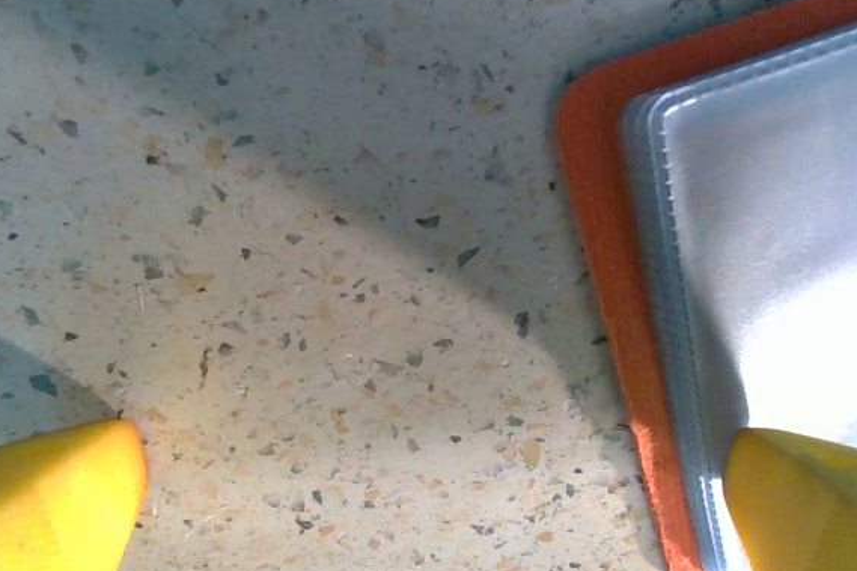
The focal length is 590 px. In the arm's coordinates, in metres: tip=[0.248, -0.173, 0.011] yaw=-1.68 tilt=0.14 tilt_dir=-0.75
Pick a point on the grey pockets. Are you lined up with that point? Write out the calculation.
Grey pockets: pixel (786, 243)
Going straight down, the gripper lands at: (431, 444)
Gap right in the picture: about 0.048 m
Gap up in the picture: about 0.036 m
Picture right, in the arm's axes = (cos(yaw), sin(yaw)) = (cos(-1.68), sin(-1.68)) = (-0.109, -0.994)
Picture up, in the arm's axes = (-sin(yaw), cos(yaw)) = (0.994, -0.109)
Move = gap right * picture right + gap up * picture up = 0.048 * (-0.109, -0.994) + 0.036 * (0.994, -0.109) = (0.031, -0.052) m
New position = tip + move = (0.248, -0.173) + (0.031, -0.052) = (0.279, -0.225) m
Distance to move = sqrt(0.031^2 + (-0.052)^2) = 0.061 m
Lined up (within 0.02 m)? 0.061 >= 0.02, so no
